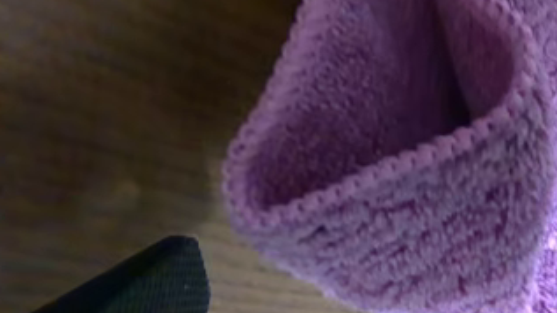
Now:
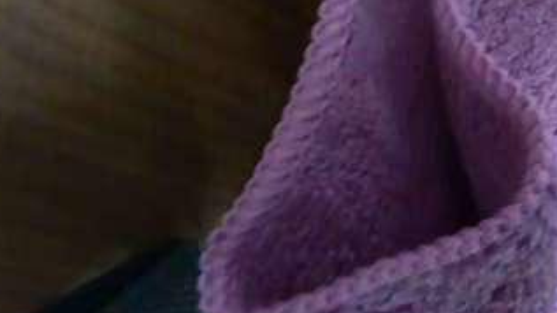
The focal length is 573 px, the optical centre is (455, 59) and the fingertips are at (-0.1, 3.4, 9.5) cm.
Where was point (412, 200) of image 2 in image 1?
[412, 123]
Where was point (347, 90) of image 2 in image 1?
[347, 13]
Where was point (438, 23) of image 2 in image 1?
out of view
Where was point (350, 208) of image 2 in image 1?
[354, 122]
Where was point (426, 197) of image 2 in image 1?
[426, 122]
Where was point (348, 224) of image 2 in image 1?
[354, 137]
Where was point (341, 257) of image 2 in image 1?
[349, 168]
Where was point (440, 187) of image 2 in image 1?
[439, 114]
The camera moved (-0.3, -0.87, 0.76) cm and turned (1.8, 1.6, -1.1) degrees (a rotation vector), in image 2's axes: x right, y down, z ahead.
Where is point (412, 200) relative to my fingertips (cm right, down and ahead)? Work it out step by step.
Match in image 1: (412, 123)
Lens distortion: small
With the camera's turn undone = (412, 123) rotated by (-1.8, -1.6, 1.1) degrees = (394, 140)
Parallax in y = 140 - 200 = -60 px
Pixels from centre = 140 - 59 = 81 px
Depth = (focal length * move down - pixels from centre * move ahead) / parallax = (573 * (-0.87) - 81 * 0.76) / (-60) = (-498.51 - 61.56) / (-60) = -560.07 / (-60) = 9.3 cm
Right of the camera = (x - centre x) * depth / focal length = (412 - 455) * 9.3 / 573 = -0.7 cm
Down from the camera = (y - centre y) * depth / focal length = (200 - 59) * 9.3 / 573 = 2.3 cm
From the fingertips = (right, down, depth) - fingertips = (-0.7, 2.3, 9.3) - (-0.1, 3.4, 9.5) = (-0.6, -1.1, -0.2) cm
Between the fingers? maybe
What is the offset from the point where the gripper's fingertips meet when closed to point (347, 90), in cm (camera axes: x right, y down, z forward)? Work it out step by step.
Match in image 1: (347, 13)
Lens distortion: small
With the camera's turn undone = (347, 13) rotated by (-1.8, -1.6, 1.1) degrees = (331, 29)
Parallax in y = 29 - 90 = -61 px
Pixels from centre = 29 - 59 = -30 px
Depth = (focal length * move down - pixels from centre * move ahead) / parallax = (573 * (-0.87) - (-30) * 0.76) / (-61) = (-498.51 - (-22.8)) / (-61) = -475.71 / (-61) = 7.8 cm
Right of the camera = (x - centre x) * depth / focal length = (347 - 455) * 7.8 / 573 = -1.5 cm
Down from the camera = (y - centre y) * depth / focal length = (90 - 59) * 7.8 / 573 = 0.4 cm
From the fingertips = (right, down, depth) - fingertips = (-1.5, 0.4, 7.8) - (-0.1, 3.4, 9.5) = (-1.4, -3.0, -1.7) cm
Between the fingers? no
